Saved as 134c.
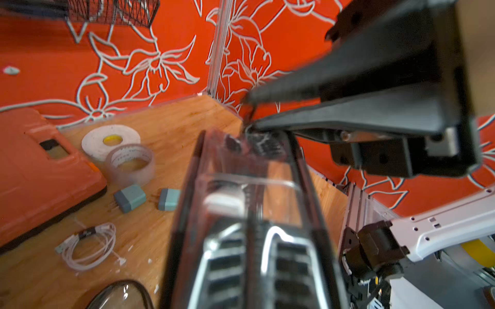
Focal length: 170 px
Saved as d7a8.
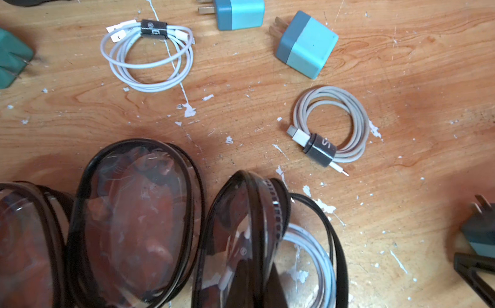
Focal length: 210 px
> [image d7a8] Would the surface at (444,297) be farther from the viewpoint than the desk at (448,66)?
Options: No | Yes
No
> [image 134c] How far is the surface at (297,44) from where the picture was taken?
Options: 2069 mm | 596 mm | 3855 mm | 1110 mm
596 mm
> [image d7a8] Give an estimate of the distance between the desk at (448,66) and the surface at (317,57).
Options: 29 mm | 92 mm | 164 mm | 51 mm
164 mm
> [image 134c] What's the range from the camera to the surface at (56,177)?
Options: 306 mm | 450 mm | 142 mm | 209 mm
306 mm
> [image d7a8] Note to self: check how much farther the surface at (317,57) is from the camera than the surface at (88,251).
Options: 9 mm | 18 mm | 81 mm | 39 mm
39 mm
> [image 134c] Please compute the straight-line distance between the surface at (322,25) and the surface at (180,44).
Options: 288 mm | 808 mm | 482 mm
482 mm
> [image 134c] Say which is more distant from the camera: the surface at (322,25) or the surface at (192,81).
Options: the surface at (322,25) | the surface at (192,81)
the surface at (192,81)
